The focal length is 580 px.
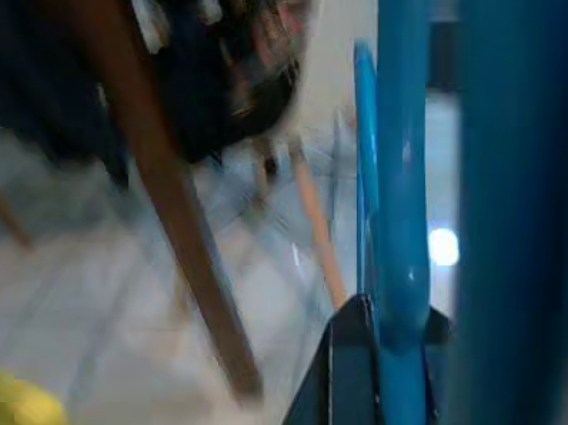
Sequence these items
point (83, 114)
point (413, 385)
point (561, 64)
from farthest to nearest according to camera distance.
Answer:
point (83, 114) → point (413, 385) → point (561, 64)

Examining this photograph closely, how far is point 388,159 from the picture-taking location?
71 mm

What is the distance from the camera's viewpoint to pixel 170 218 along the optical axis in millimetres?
729

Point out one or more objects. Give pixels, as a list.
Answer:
- blue wire [403, 157]

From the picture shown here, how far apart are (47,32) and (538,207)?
21.04 inches

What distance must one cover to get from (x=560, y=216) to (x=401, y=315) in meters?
0.030

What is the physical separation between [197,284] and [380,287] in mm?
732

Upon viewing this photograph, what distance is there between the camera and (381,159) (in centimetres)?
7.2

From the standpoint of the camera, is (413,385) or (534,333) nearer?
(534,333)

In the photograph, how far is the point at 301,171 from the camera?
2.685 ft

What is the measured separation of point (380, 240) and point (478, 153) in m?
0.026

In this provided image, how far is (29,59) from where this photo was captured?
1.684 feet

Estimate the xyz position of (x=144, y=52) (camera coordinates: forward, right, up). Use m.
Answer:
(0.584, -0.135, 0.156)

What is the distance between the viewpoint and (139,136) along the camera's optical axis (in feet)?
2.069

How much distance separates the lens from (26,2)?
492 millimetres

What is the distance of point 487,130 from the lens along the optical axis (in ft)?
0.156

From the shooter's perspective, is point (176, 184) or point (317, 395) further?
point (176, 184)

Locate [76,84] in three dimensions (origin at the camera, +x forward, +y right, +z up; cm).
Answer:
(55.0, -18.8, 11.6)
